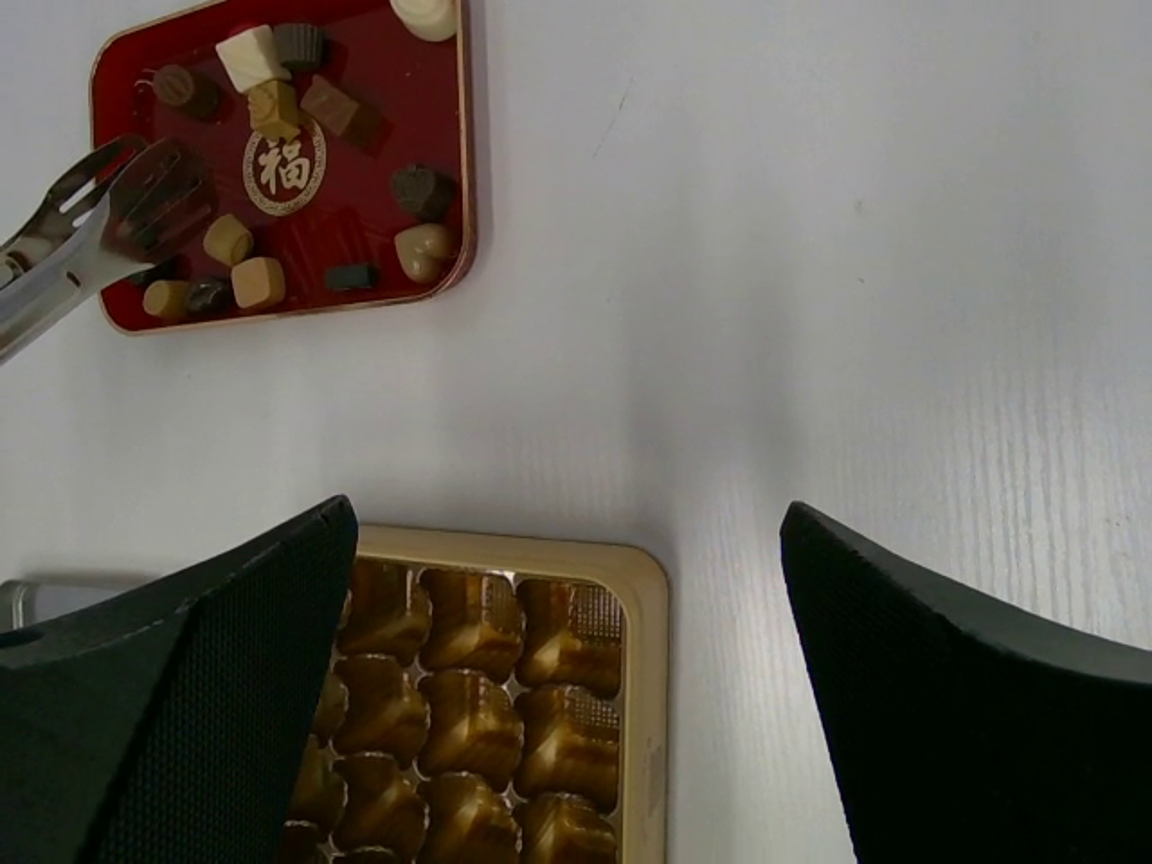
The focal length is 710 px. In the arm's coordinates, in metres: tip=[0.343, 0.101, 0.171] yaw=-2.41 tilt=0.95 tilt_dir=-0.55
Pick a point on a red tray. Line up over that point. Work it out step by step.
Red tray: pixel (414, 80)
Going straight down, the gripper lands at: (711, 482)
Error right in the image ≈ -0.139 m
Error up in the image ≈ 0.191 m
Image right, in the arm's axes = (cos(yaw), sin(yaw)) = (cos(-2.41), sin(-2.41)) = (-0.744, -0.668)
Image up, in the arm's axes = (-sin(yaw), cos(yaw)) = (0.668, -0.744)
Move = error right × image right + error up × image up = -0.139 × (-0.744, -0.668) + 0.191 × (0.668, -0.744) = (0.231, -0.049) m
New position = tip + move = (0.343, 0.101) + (0.231, -0.049) = (0.574, 0.052) m
Distance to move = √(0.231² + (-0.049)²) = 0.236 m
Lined up to begin with (within 0.02 m)? 0.236 ≥ 0.02, so no
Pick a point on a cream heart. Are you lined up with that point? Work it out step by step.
Cream heart: pixel (425, 247)
Going straight down, the gripper lands at: (711, 482)
Error right in the image ≈ -0.128 m
Error up in the image ≈ 0.106 m
Image right, in the arm's axes = (cos(yaw), sin(yaw)) = (cos(-2.41), sin(-2.41)) = (-0.744, -0.668)
Image up, in the arm's axes = (-sin(yaw), cos(yaw)) = (0.668, -0.744)
Move = error right × image right + error up × image up = -0.128 × (-0.744, -0.668) + 0.106 × (0.668, -0.744) = (0.166, 0.007) m
New position = tip + move = (0.343, 0.101) + (0.166, 0.007) = (0.509, 0.108) m
Distance to move = √(0.166² + 0.007²) = 0.166 m
Lined up (within 0.02 m)? 0.166 ≥ 0.02, so no
